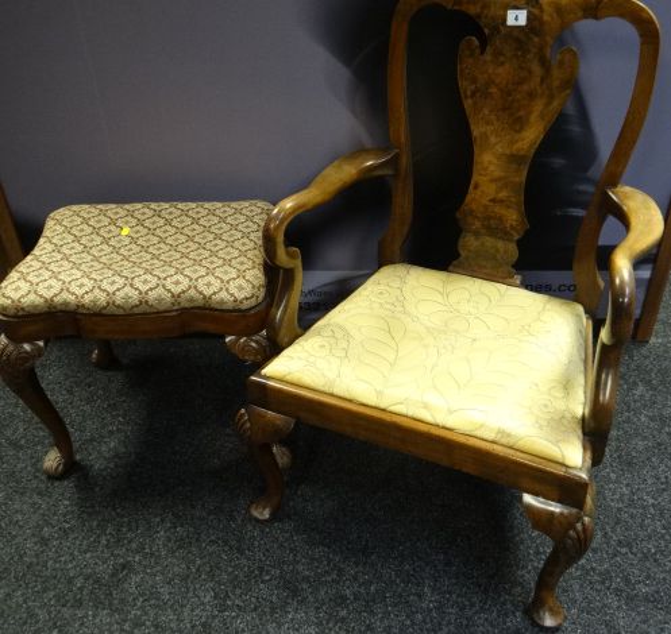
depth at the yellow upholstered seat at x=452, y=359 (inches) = 67
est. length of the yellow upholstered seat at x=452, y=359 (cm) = 50
